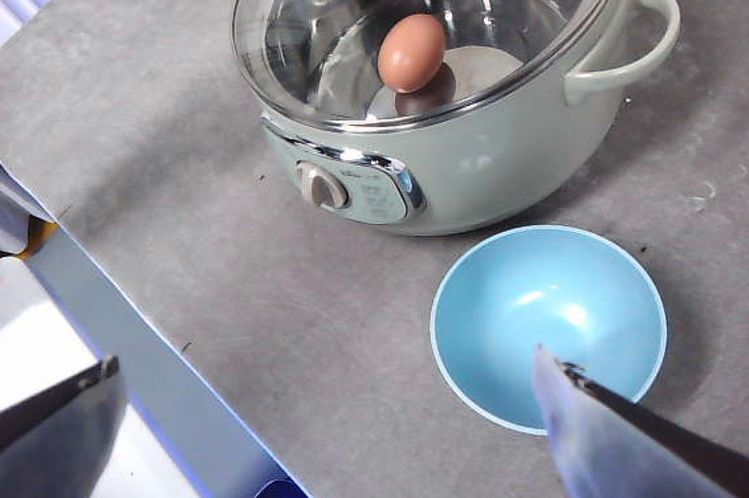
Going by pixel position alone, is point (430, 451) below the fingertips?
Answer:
yes
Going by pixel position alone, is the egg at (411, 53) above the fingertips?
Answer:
yes
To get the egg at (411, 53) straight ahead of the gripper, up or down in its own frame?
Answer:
up
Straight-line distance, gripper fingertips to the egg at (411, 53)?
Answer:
0.321 meters
